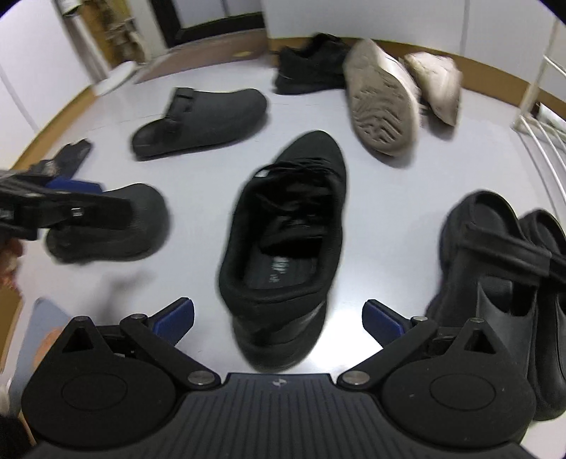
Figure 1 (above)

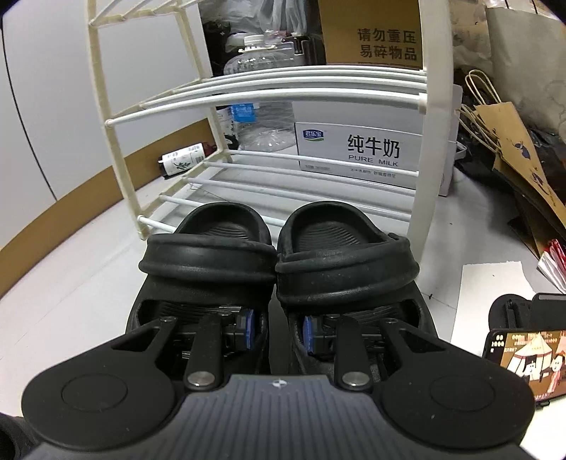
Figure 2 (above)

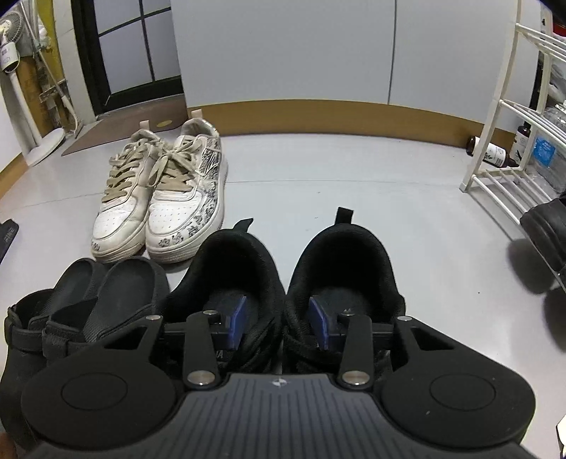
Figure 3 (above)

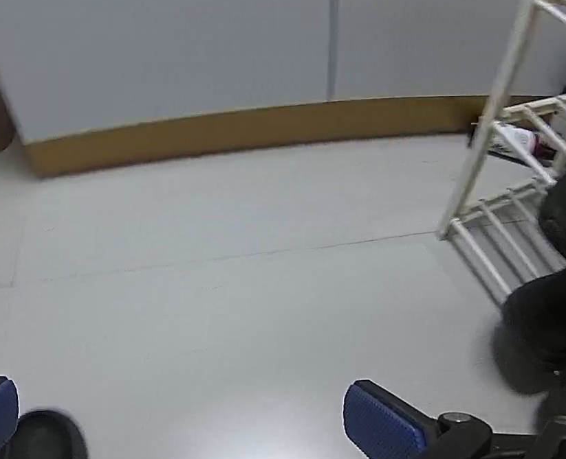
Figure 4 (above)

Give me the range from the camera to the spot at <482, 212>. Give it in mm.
770 millimeters.
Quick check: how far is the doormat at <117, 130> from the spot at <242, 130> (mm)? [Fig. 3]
About 560 millimeters, straight-line.
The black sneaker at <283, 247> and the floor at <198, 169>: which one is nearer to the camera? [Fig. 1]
It's the black sneaker.
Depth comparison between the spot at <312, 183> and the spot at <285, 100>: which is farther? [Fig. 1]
The spot at <285, 100> is further.
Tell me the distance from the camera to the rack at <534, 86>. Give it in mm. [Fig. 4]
About 843 millimeters.
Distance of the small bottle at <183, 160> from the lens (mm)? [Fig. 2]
Roughly 576 millimeters from the viewpoint.
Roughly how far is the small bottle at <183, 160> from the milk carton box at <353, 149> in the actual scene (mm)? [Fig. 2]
389 millimeters
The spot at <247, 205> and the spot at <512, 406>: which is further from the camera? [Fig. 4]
The spot at <247, 205> is the more distant one.
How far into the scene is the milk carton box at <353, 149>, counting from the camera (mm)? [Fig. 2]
Roughly 428 millimeters.
